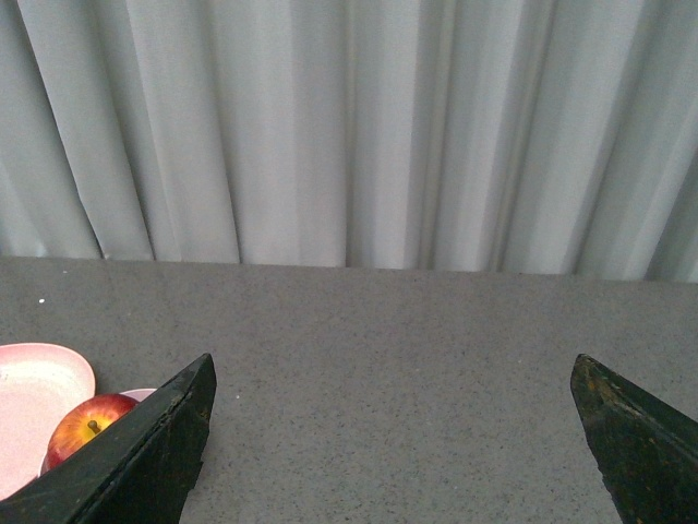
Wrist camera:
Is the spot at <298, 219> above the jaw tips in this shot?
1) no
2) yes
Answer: 2) yes
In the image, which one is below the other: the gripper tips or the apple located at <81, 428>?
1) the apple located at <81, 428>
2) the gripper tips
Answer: 1) the apple located at <81, 428>
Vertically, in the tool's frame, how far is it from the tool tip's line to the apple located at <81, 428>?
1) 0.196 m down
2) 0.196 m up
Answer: 1) 0.196 m down
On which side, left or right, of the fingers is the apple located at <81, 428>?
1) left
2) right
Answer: 1) left
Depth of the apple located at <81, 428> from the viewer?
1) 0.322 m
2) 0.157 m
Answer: 1) 0.322 m
